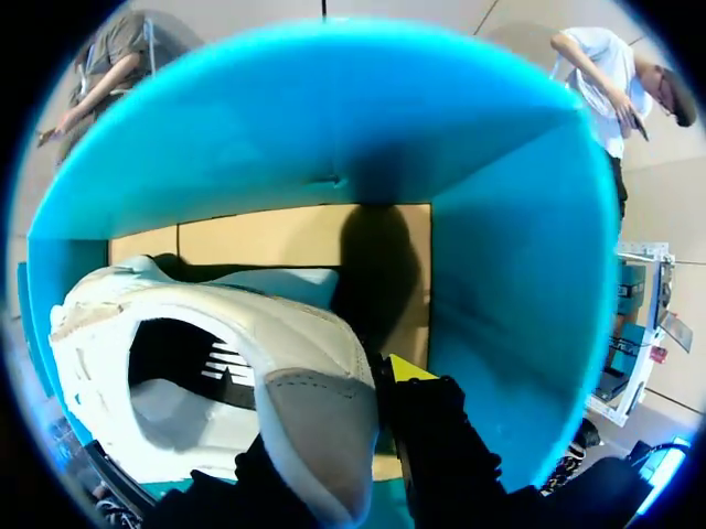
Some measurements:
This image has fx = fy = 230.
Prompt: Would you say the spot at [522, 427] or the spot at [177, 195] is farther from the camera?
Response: The spot at [177, 195] is further.

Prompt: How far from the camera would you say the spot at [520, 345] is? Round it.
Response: About 0.07 m from the camera.

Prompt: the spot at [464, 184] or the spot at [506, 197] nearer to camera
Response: That's the spot at [506, 197].

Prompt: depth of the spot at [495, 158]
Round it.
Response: 0.07 m from the camera.

